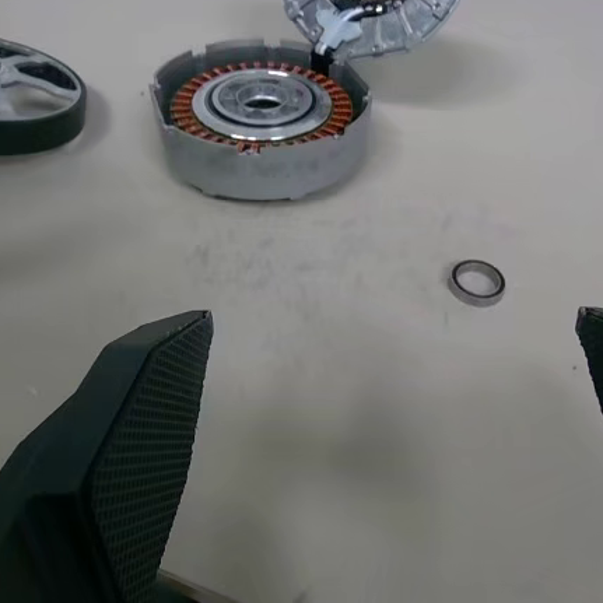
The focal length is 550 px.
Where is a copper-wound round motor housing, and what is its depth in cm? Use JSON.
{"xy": [260, 126], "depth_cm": 22.0}
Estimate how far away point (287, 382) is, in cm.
16.5
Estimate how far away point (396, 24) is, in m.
0.245
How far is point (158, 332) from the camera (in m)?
0.085
